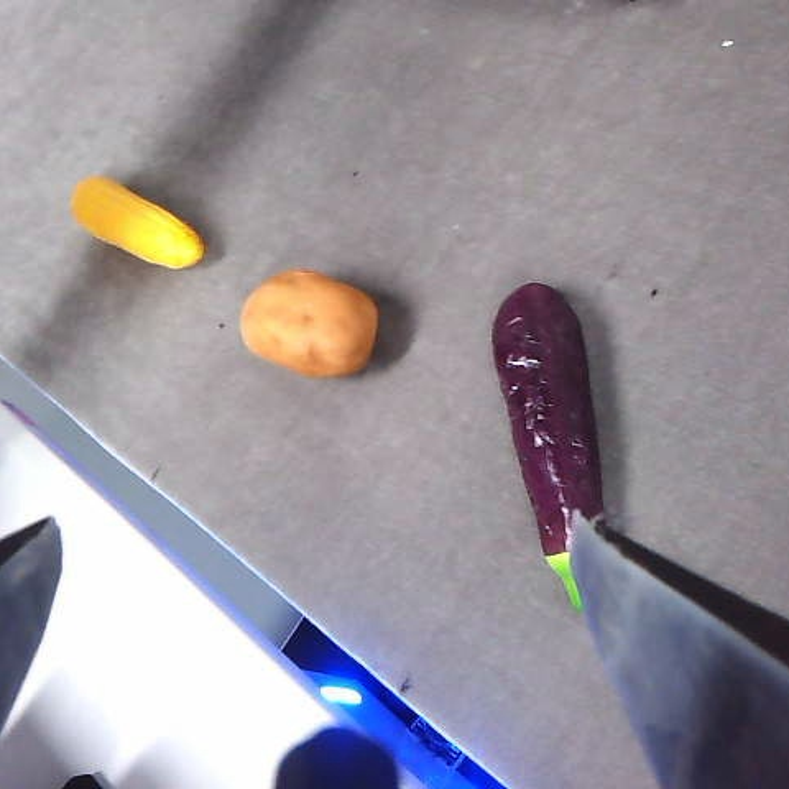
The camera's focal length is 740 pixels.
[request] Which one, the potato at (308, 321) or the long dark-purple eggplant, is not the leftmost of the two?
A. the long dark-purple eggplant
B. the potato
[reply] A.
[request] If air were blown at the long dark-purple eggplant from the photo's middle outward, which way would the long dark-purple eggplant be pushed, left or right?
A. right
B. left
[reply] A.
